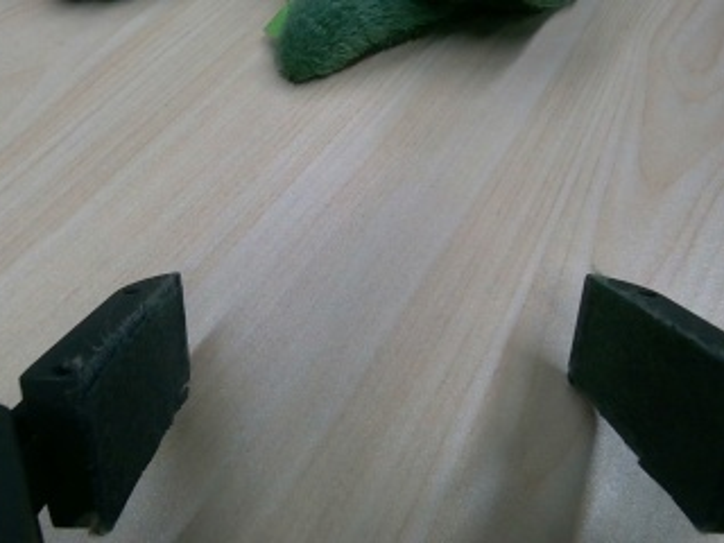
Between the point at column 234, row 374 and the point at column 546, row 150, the lens is nearest to the point at column 234, row 374.
The scene depth at the garment at column 367, row 28 is 139 millimeters.
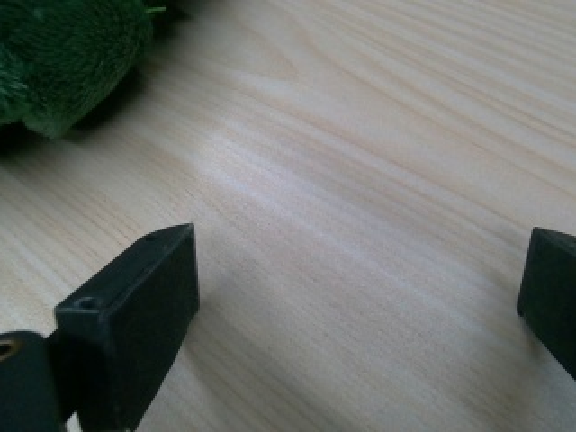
Between the plush toy at column 20, row 62 and the point at column 2, row 189, the lens is nearest to the plush toy at column 20, row 62.
The scene depth at the point at column 546, row 45 is 143 millimeters.
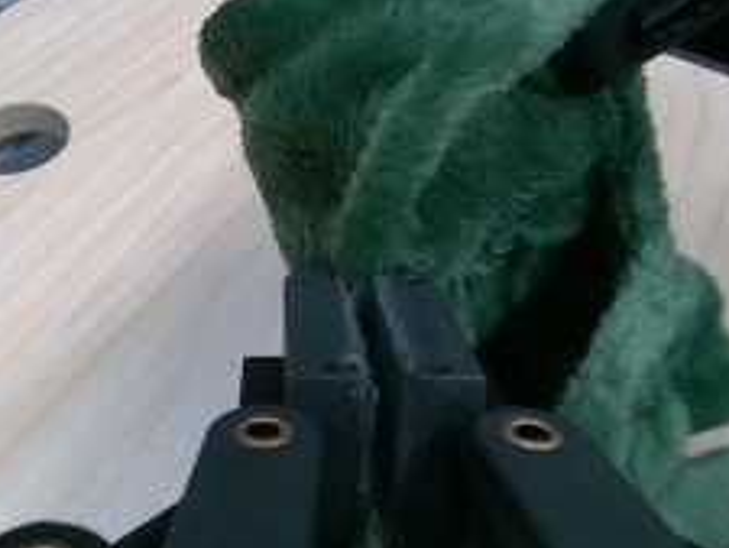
Between the point at column 685, row 199 and the point at column 545, row 111, the lens is nearest to the point at column 545, row 111.
The scene depth at the point at column 4, row 523 is 207 millimeters.
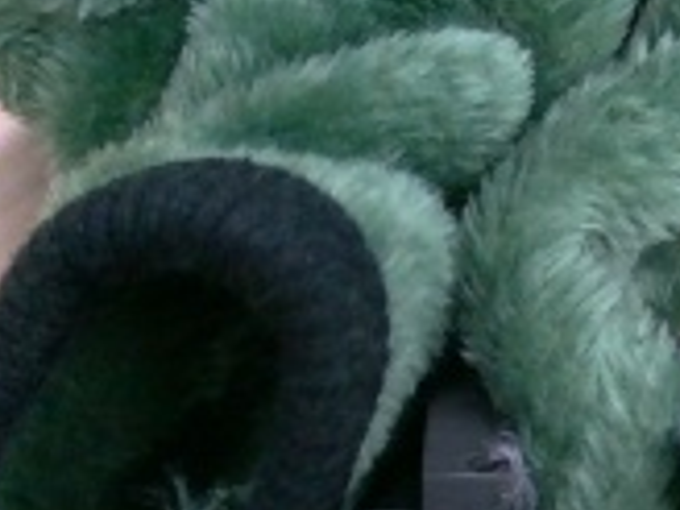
The scene depth at the point at column 288, row 279 is 72 millimeters.
